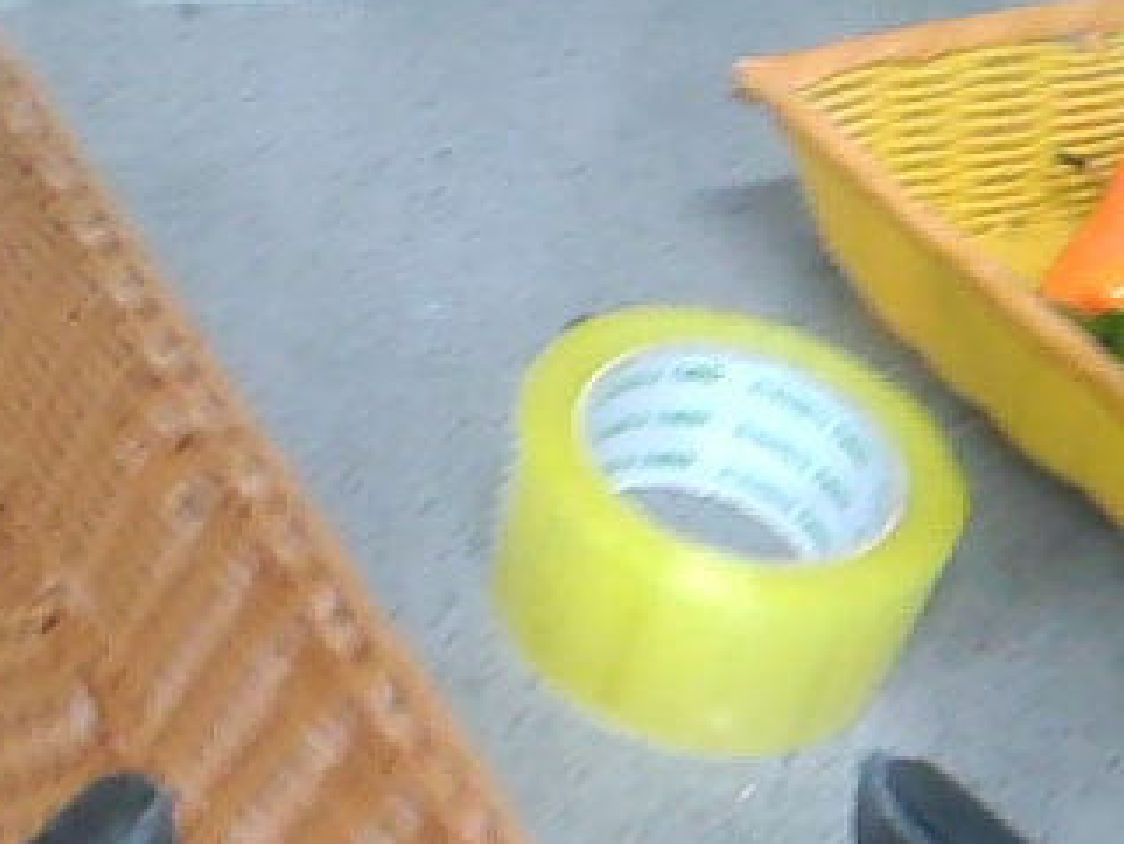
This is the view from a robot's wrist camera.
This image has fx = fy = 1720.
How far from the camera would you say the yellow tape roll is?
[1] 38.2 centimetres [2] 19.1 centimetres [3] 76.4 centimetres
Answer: [1]
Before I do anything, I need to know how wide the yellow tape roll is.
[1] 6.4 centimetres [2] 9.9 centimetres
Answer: [2]
